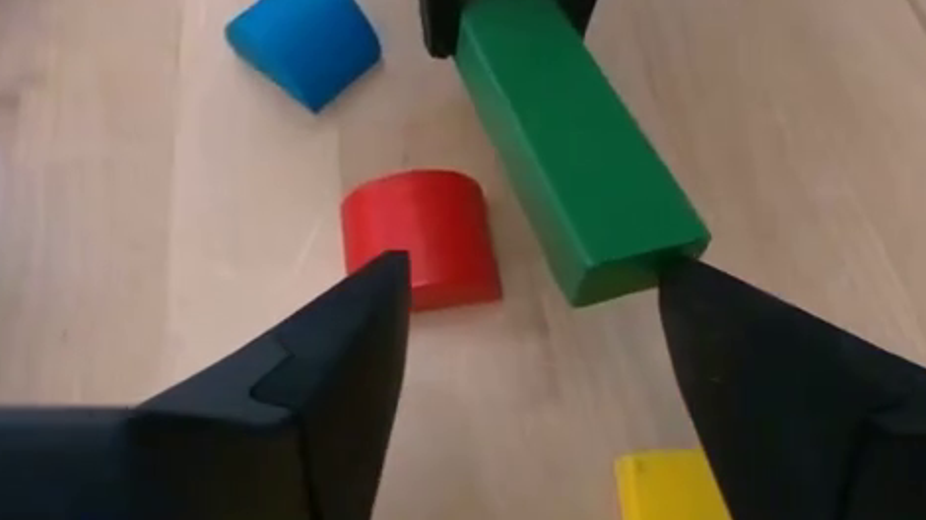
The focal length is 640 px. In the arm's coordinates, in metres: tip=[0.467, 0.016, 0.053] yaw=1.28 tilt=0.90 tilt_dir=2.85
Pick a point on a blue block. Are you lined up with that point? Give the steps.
Blue block: at (304, 36)
Where the gripper would land if it went straight down: (538, 291)
Offset right in the image ≈ -0.060 m
Offset up in the image ≈ 0.085 m
Image right, in the arm's axes = (cos(yaw), sin(yaw)) = (cos(1.28), sin(1.28)) = (0.287, 0.958)
Image up, in the arm's axes = (-sin(yaw), cos(yaw)) = (-0.958, 0.287)
Move = offset right × image right + offset up × image up = -0.060 × (0.287, 0.958) + 0.085 × (-0.958, 0.287) = (-0.099, -0.033) m
Target = tip + move = (0.467, 0.016) + (-0.099, -0.033) = (0.368, -0.017) m
Distance to move = √((-0.099)² + (-0.033)²) = 0.104 m
Lined up (within 0.02 m)? 0.104 ≥ 0.02, so no
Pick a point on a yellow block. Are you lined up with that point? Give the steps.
Yellow block: at (672, 491)
Where the gripper would land if it went straight down: (538, 291)
Offset right in the image ≈ 0.028 m
Offset up in the image ≈ -0.028 m
Image right, in the arm's axes = (cos(yaw), sin(yaw)) = (cos(1.28), sin(1.28)) = (0.287, 0.958)
Image up, in the arm's axes = (-sin(yaw), cos(yaw)) = (-0.958, 0.287)
Move = offset right × image right + offset up × image up = 0.028 × (0.287, 0.958) + (-0.028) × (-0.958, 0.287) = (0.035, 0.019) m
Target = tip + move = (0.467, 0.016) + (0.035, 0.019) = (0.502, 0.035) m
Distance to move = √(0.035² + 0.019²) = 0.040 m
Lined up (within 0.02 m)? 0.040 ≥ 0.02, so no
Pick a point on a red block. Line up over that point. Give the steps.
Red block: at (422, 237)
Where the gripper would land if it went straight down: (538, 291)
Offset right in the image ≈ -0.024 m
Offset up in the image ≈ 0.025 m
Image right, in the arm's axes = (cos(yaw), sin(yaw)) = (cos(1.28), sin(1.28)) = (0.287, 0.958)
Image up, in the arm's axes = (-sin(yaw), cos(yaw)) = (-0.958, 0.287)
Move = offset right × image right + offset up × image up = -0.024 × (0.287, 0.958) + 0.025 × (-0.958, 0.287) = (-0.031, -0.016) m
Target = tip + move = (0.467, 0.016) + (-0.031, -0.016) = (0.436, 0.000) m
Distance to move = √((-0.031)² + (-0.016)²) = 0.035 m
Lined up before the move (within 0.02 m)? 0.035 ≥ 0.02, so no
